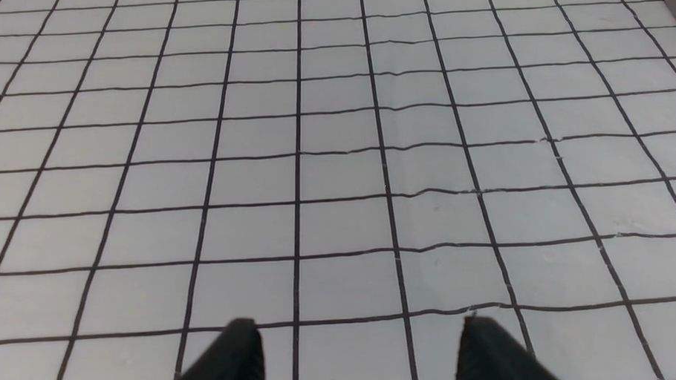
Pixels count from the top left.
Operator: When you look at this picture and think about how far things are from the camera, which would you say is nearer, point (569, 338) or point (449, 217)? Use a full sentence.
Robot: In this photo, of point (569, 338) and point (449, 217), the one closer to the camera is point (569, 338).
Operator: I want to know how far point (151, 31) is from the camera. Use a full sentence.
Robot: The camera depth at point (151, 31) is 475 mm.
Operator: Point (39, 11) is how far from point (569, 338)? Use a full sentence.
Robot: From point (569, 338) to point (39, 11) it is 433 mm.
